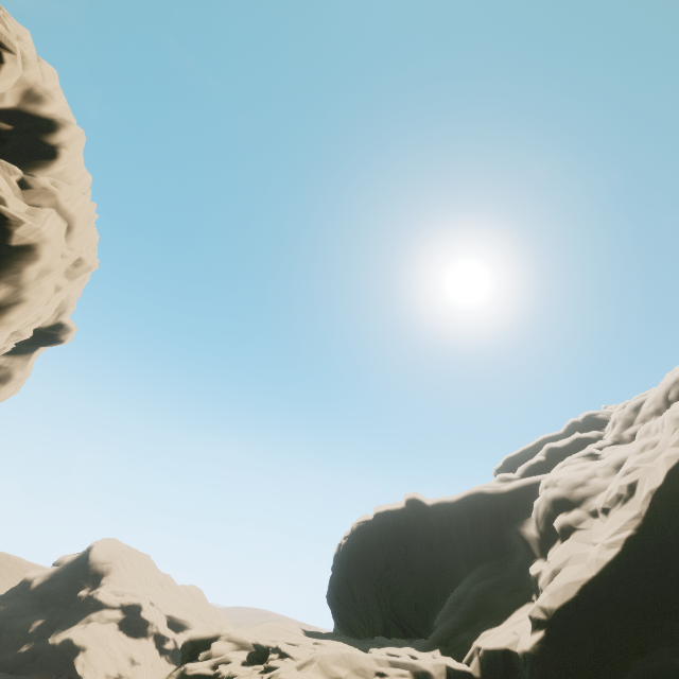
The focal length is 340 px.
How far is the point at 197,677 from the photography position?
19.6 metres

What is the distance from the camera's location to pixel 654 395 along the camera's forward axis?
98.5 ft

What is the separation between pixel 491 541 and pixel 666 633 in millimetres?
15831

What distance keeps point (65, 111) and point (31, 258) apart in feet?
36.6

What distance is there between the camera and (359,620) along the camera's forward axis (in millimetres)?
34781

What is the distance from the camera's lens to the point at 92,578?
229 ft

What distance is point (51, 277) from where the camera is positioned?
24.3m

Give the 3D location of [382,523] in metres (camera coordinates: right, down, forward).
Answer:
(4.78, 20.48, 37.78)

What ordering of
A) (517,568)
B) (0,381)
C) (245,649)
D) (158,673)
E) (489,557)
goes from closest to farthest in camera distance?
1. (245,649)
2. (517,568)
3. (489,557)
4. (0,381)
5. (158,673)

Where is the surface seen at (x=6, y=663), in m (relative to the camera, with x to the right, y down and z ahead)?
(-54.19, 52.81, 55.31)

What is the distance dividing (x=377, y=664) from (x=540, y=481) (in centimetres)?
2237

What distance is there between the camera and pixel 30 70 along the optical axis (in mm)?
21281

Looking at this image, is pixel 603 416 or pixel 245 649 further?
pixel 603 416

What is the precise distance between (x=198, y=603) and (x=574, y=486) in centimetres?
9026

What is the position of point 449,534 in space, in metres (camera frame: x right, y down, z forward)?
(10.62, 18.83, 32.84)

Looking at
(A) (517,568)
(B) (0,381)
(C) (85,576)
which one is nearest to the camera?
(A) (517,568)

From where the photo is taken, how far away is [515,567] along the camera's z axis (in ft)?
80.1

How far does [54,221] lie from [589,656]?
36.5m

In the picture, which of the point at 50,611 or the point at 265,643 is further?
the point at 50,611

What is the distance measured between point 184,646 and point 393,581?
60.5 ft

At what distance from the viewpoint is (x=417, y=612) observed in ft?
99.5

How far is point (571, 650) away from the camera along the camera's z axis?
45.8 feet

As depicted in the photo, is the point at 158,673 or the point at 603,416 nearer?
the point at 603,416
